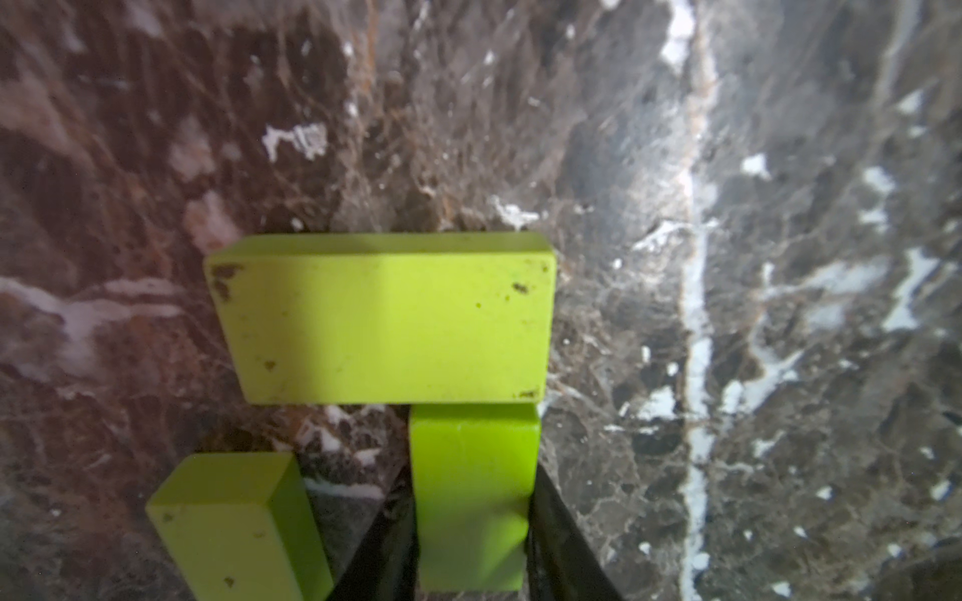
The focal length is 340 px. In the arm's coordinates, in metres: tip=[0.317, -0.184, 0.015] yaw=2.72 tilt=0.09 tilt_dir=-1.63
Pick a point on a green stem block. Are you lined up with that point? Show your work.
Green stem block: pixel (474, 495)
Where the gripper would land: (473, 482)
Gap right in the image: about 0.001 m
Gap up in the image: about 0.012 m (as if seen from straight overhead; perspective puts the point's pixel below the landing spot)
Image right, in the arm's axes = (cos(yaw), sin(yaw)) = (cos(2.72), sin(2.72)) = (-0.912, 0.409)
Image up, in the arm's axes = (-sin(yaw), cos(yaw)) = (-0.409, -0.912)
Move = gap right * image right + gap up * image up = 0.001 * (-0.912, 0.409) + 0.012 * (-0.409, -0.912) = (-0.006, -0.011) m
Target = tip + move = (0.317, -0.184) + (-0.006, -0.011) = (0.311, -0.195) m
Distance to move = sqrt((-0.006)^2 + (-0.011)^2) = 0.013 m
Lined up (within 0.02 m)? 0.013 < 0.02, so yes
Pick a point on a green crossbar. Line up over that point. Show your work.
Green crossbar: pixel (386, 318)
Where the gripper would land: (473, 482)
Gap right in the image: about -0.015 m
Gap up in the image: about 0.056 m
Image right, in the arm's axes = (cos(yaw), sin(yaw)) = (cos(2.72), sin(2.72)) = (-0.912, 0.409)
Image up, in the arm's axes = (-sin(yaw), cos(yaw)) = (-0.409, -0.912)
Move = gap right * image right + gap up * image up = -0.015 * (-0.912, 0.409) + 0.056 * (-0.409, -0.912) = (-0.009, -0.057) m
Target = tip + move = (0.317, -0.184) + (-0.009, -0.057) = (0.308, -0.241) m
Distance to move = sqrt((-0.009)^2 + (-0.057)^2) = 0.058 m
Lined up before the move (within 0.02 m)? 0.058 >= 0.02, so no
